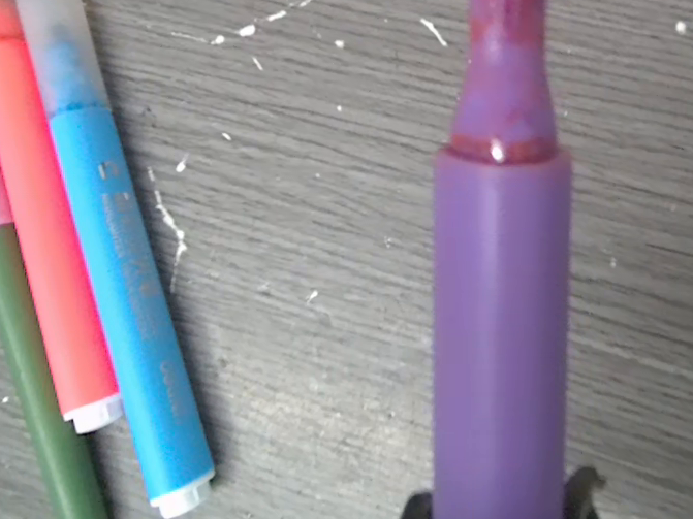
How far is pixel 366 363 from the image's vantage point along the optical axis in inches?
7.27

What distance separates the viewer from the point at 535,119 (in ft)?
0.208

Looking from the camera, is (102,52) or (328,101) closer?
(328,101)

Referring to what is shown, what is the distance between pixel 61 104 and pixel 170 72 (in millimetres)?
27

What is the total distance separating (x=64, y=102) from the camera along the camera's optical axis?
0.648ft

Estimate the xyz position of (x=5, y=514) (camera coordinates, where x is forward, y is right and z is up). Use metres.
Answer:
(0.226, -0.088, -0.061)

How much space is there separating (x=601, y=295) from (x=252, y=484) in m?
0.100

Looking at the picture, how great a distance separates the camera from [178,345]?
0.656 ft

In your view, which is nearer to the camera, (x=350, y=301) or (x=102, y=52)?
(x=350, y=301)

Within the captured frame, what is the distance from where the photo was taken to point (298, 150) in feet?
0.615

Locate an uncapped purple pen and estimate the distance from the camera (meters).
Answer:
[500,257], 0.066 meters

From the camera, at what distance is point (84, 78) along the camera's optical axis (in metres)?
0.200

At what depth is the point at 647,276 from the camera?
0.157m

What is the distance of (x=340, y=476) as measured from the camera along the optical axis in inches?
7.46

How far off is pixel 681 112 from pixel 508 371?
112mm

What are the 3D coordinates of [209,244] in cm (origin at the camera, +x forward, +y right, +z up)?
(19.9, -3.5, 0.6)

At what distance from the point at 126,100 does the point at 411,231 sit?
0.290ft
